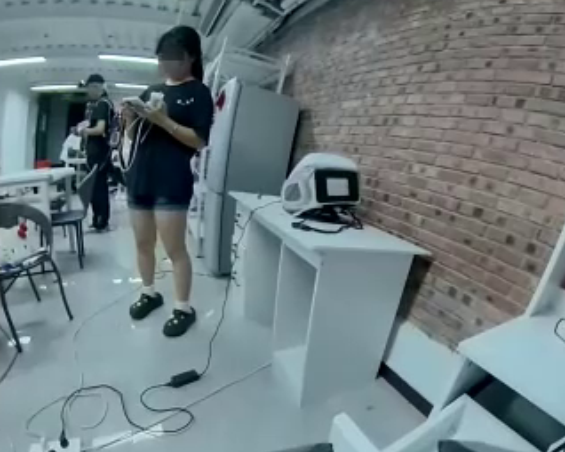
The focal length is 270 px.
Operator: Is the surface at (270, 134) farther from the camera than the surface at (395, 189), or is it the other way around?
1) the surface at (395, 189) 2) the surface at (270, 134)
Robot: 2)
Operator: The person at pixel (167, 173) is how far from the camera?
1) 1.00 meters 2) 2.01 meters 3) 2.84 meters 4) 1.42 meters
Robot: 4)
Operator: Report the depth value at the surface at (356, 278).
1) 6.35 meters 2) 0.94 meters 3) 1.78 meters 4) 3.37 meters
Robot: 2)
Operator: So how far away from us is the surface at (286, 322) in this picture?
1) 1.24 meters 2) 0.57 meters
Robot: 1)
Operator: i need the depth for the surface at (208, 387)
1) 1.11 meters 2) 0.63 meters 3) 1.94 meters
Robot: 1)
Operator: How far off is the surface at (203, 214) from whoever took this picture?
1) 1.56 meters 2) 0.94 meters 3) 2.60 meters
Robot: 3)
